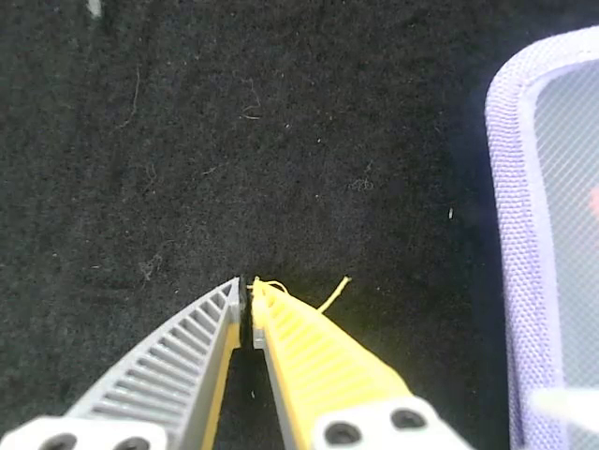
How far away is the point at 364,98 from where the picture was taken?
0.143 metres

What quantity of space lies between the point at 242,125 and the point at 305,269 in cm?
5.2

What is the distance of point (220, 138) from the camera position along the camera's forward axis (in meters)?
0.141

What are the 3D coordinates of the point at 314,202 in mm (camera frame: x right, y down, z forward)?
(8, -5, 142)

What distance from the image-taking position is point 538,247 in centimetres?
12.8

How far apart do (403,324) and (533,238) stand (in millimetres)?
48

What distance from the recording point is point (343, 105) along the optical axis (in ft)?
0.468

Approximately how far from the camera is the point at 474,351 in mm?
142

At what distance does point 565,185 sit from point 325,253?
0.283 ft

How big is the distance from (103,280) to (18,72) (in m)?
0.073

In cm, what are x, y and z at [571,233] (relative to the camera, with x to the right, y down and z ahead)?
(9.6, 0.5, 14.5)

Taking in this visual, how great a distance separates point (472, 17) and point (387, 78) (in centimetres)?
4.0

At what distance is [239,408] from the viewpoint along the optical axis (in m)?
0.136

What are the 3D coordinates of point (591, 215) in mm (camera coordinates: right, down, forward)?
(103, -1, 145)

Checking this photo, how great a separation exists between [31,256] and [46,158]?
3.1cm

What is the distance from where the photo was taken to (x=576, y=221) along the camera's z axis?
145 millimetres

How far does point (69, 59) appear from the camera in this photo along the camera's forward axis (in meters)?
0.140

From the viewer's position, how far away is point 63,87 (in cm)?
13.9
